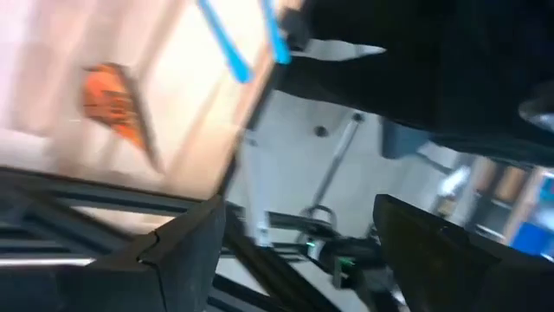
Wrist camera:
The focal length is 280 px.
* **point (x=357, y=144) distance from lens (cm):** 191
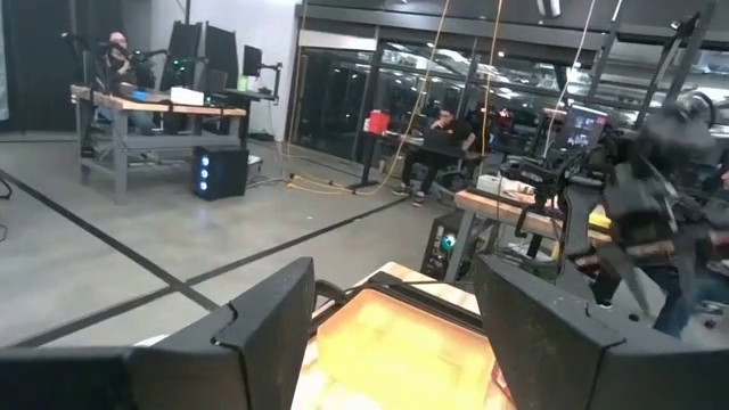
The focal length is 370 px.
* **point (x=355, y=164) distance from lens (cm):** 570
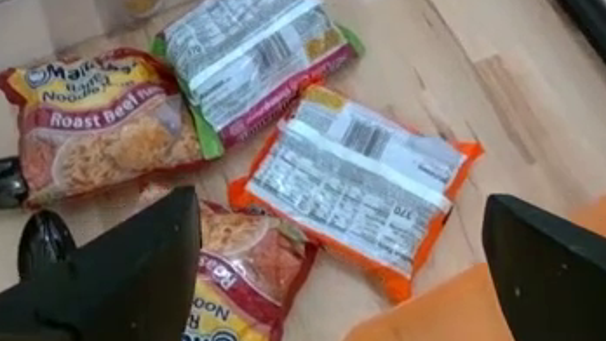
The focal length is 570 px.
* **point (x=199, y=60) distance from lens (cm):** 40
